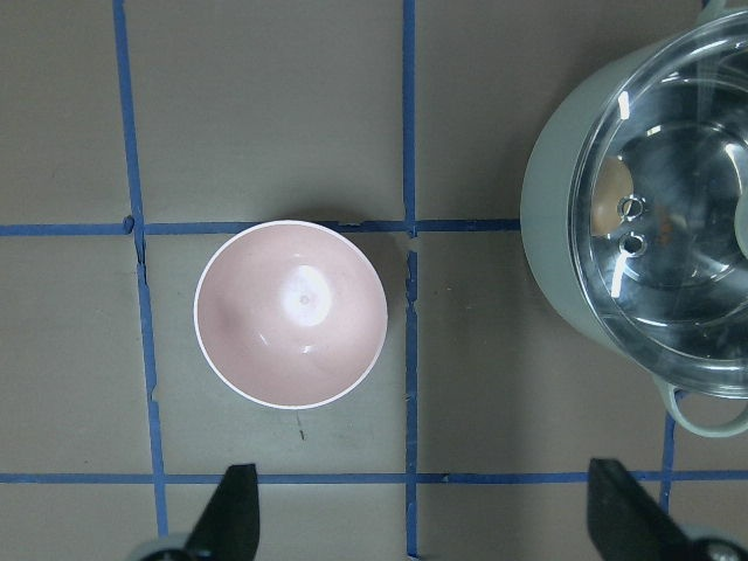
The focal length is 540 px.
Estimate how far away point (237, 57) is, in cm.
44.7
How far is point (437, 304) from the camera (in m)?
0.480
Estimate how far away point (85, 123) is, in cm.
45.7
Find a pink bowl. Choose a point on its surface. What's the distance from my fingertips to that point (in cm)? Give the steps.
Where the fingertips would meet: pixel (419, 476), depth ≈ 16.0 cm
Pink bowl: pixel (289, 310), depth ≈ 47.3 cm
Forward = object depth − fingertip depth = 47.3 − 16.0 = 31.3 cm
Right of the fingertips ≈ -9.0 cm
Down from the fingertips ≈ -3.1 cm
Straight-line distance = √(forward² + right² + down²) = √(31.3² + (-9.0)² + (-3.1)²) = 32.7 cm
